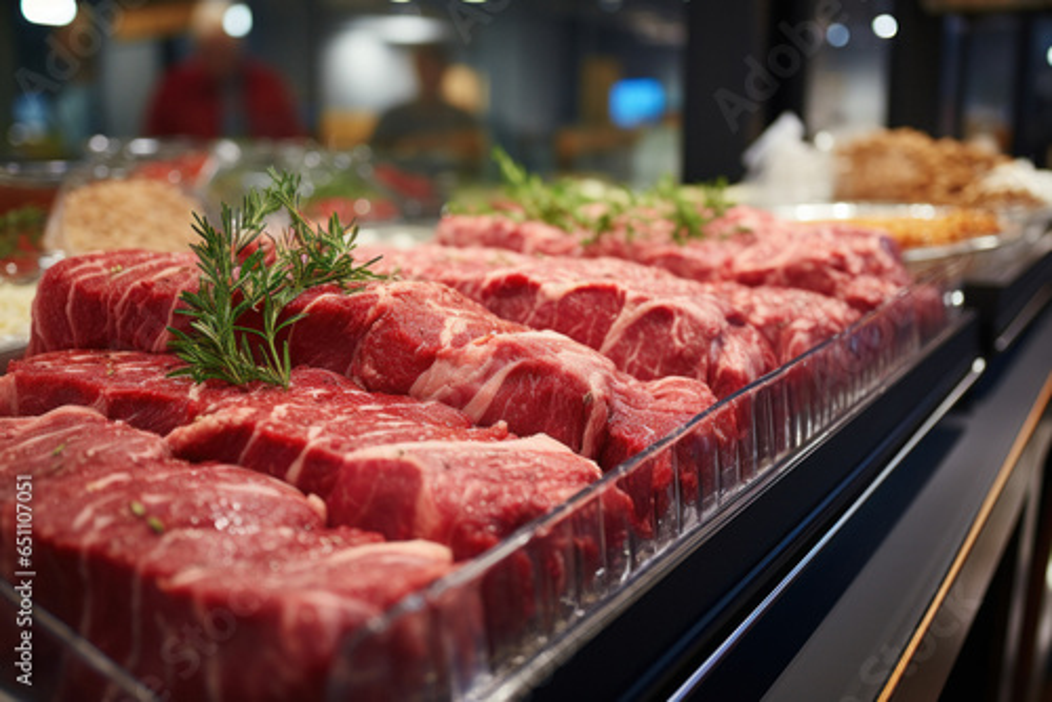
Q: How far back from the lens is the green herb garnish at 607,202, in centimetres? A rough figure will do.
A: Somewhere near 101 cm.
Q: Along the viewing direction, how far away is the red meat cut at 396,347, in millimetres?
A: Roughly 701 mm.
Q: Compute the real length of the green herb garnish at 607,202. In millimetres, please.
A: close to 182 mm
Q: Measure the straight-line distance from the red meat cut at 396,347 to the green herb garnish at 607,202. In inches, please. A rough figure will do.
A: Just about 13 in.
